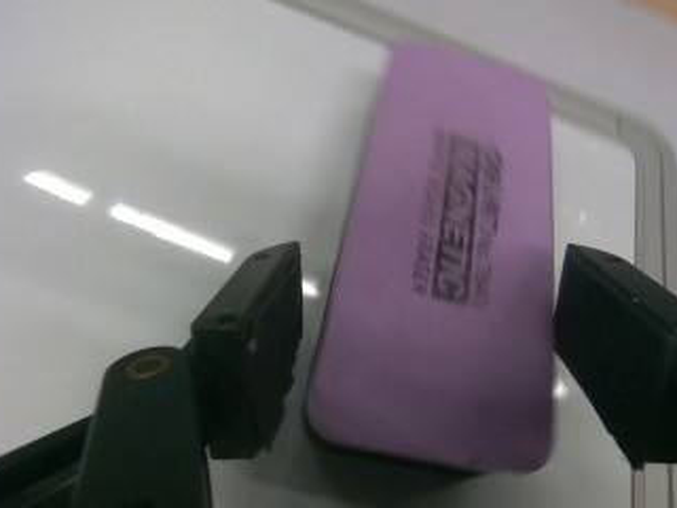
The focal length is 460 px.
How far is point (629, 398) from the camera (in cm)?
7.2
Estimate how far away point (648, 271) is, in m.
0.153
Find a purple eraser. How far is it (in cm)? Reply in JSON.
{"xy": [432, 375], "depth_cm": 7.8}
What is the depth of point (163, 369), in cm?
6.1
